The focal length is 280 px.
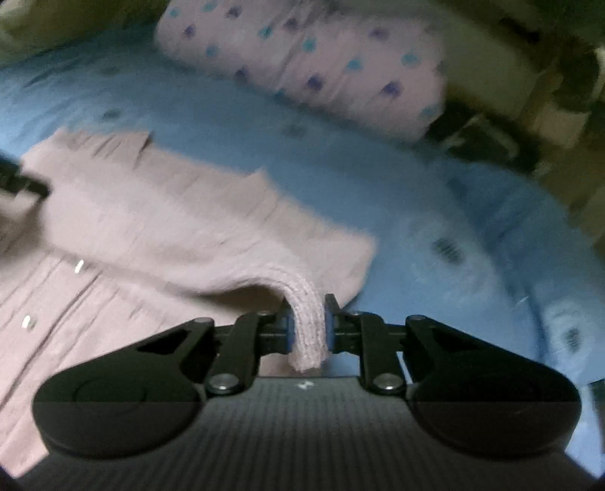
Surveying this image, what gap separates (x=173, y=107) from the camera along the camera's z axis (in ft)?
1.517

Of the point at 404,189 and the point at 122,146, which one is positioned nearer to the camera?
the point at 122,146

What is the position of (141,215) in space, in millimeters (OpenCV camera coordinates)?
(-139, -15, 207)

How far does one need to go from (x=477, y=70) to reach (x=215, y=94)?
1.133 m

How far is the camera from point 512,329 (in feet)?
0.905

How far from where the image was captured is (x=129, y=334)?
15.0 centimetres

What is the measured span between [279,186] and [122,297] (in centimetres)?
23.2

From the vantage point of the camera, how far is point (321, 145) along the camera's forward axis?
52.6 cm

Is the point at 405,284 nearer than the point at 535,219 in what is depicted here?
Yes

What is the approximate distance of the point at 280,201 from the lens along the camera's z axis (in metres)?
0.308

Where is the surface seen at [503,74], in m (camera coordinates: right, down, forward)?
(0.906, -0.737, 0.904)

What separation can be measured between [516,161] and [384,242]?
0.908m

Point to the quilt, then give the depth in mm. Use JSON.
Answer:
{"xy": [321, 64], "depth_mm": 580}

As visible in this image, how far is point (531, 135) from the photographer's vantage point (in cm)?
85.3

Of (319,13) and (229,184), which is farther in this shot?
(319,13)

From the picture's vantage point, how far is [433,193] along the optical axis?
0.522 meters

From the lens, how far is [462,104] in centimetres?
99.4

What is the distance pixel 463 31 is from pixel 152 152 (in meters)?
1.309

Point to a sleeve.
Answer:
[308, 321]
